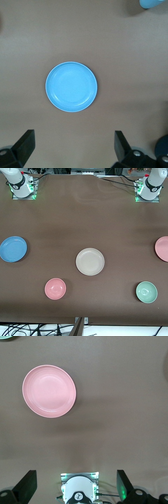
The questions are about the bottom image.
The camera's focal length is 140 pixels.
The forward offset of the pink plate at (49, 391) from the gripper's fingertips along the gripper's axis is 378 mm.
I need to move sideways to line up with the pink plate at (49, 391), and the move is 132 mm to the left.
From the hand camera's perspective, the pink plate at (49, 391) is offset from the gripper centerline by 147 mm up.
